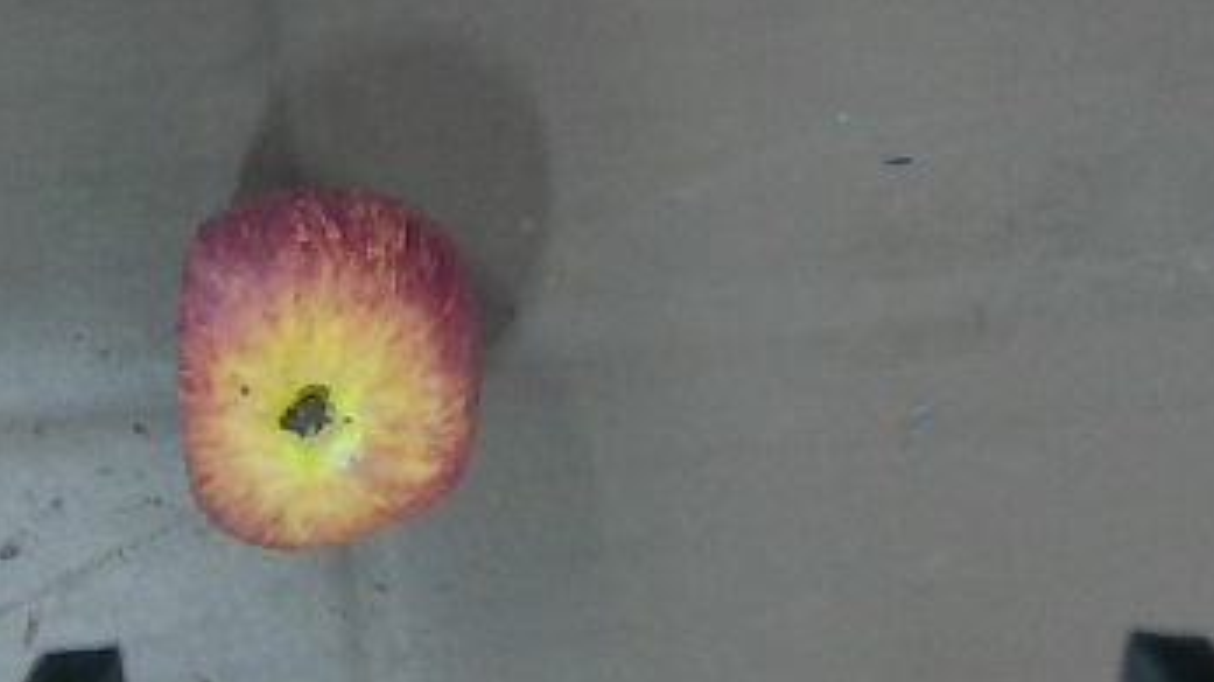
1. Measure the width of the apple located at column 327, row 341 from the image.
5.6 centimeters
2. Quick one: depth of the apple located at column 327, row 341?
30.2 centimeters
